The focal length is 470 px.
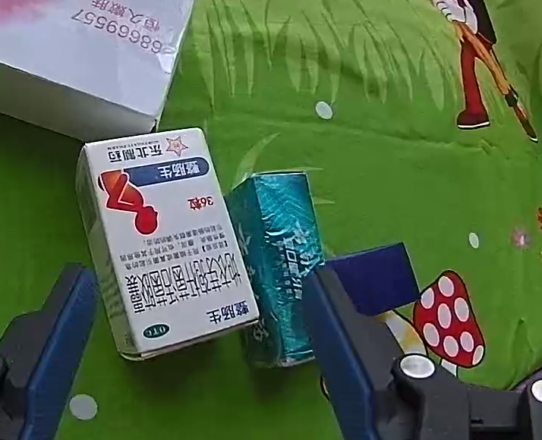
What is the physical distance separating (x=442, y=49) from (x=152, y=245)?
27.0 cm

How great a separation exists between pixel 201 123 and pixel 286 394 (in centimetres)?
12.2

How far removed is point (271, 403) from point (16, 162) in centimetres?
13.8

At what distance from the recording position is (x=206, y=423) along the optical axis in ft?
0.55

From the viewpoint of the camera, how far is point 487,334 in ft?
0.83

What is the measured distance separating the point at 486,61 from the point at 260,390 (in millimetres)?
309

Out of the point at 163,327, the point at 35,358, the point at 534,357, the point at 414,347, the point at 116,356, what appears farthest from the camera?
the point at 534,357

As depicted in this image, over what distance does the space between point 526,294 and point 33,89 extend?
0.30 metres

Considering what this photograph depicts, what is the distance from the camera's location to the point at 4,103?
15.1 centimetres

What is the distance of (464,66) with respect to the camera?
31.7cm

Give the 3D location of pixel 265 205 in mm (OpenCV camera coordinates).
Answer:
(-2, -5, 167)

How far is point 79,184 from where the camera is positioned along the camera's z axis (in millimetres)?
152

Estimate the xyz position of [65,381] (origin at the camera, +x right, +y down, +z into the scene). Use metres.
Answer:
(-0.040, 0.035, 0.086)

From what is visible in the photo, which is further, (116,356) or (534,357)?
(534,357)

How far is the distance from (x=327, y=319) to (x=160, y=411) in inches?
3.65

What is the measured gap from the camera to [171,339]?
0.13 m

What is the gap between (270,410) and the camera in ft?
0.60

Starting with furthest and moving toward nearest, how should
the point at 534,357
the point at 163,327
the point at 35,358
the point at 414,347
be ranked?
the point at 534,357, the point at 414,347, the point at 163,327, the point at 35,358

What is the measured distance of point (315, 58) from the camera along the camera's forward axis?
24.2 cm

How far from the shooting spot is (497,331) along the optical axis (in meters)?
0.26

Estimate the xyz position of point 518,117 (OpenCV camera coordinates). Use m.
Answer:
(0.203, -0.074, 0.336)

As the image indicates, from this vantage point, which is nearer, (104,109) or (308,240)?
(104,109)

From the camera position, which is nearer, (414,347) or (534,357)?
(414,347)
